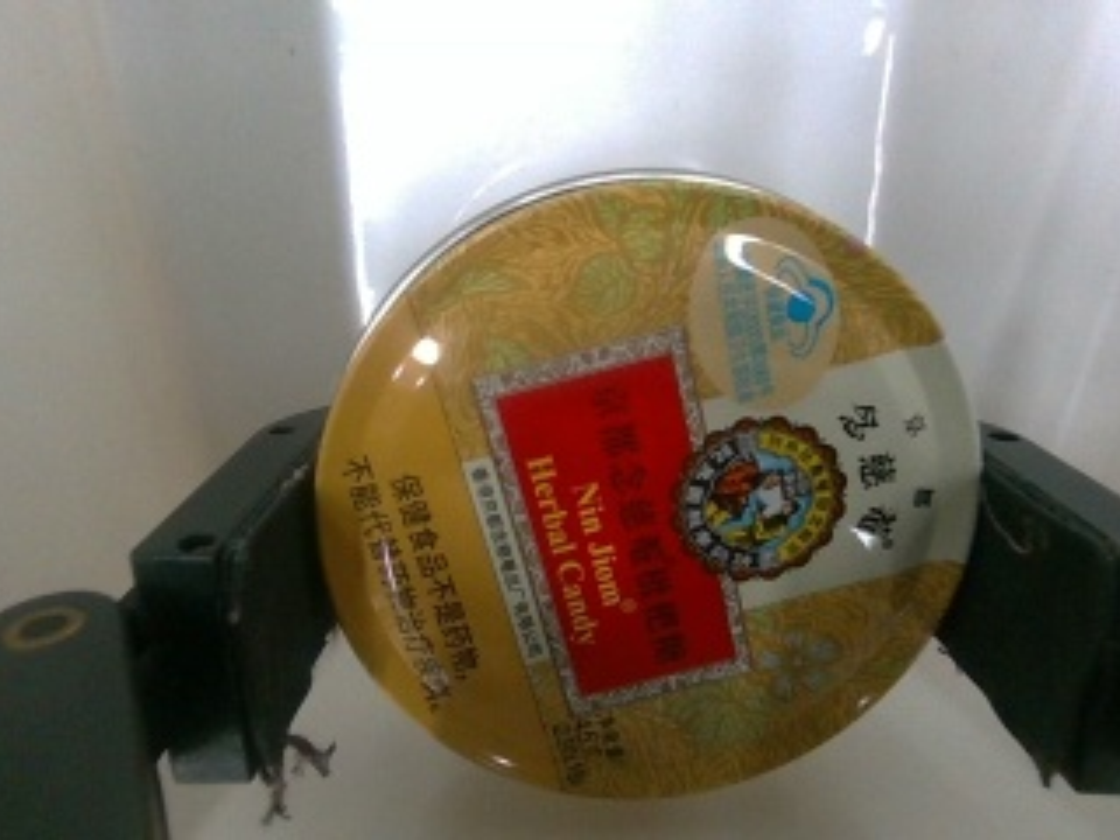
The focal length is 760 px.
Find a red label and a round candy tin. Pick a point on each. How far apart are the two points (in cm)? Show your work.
Red label: pixel (596, 428), depth ≈ 7.5 cm
Round candy tin: pixel (649, 470), depth ≈ 7.6 cm
Gap across the image ≈ 0.7 cm
Depth gap = 7.6 - 7.5 = 0.1 cm
Distance = sqrt(gap across the image^2 + depth gap^2) = sqrt(0.7^2 + 0.1^2) = 0.7 cm
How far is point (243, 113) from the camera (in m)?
0.11
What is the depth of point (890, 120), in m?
0.11
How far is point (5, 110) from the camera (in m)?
0.11
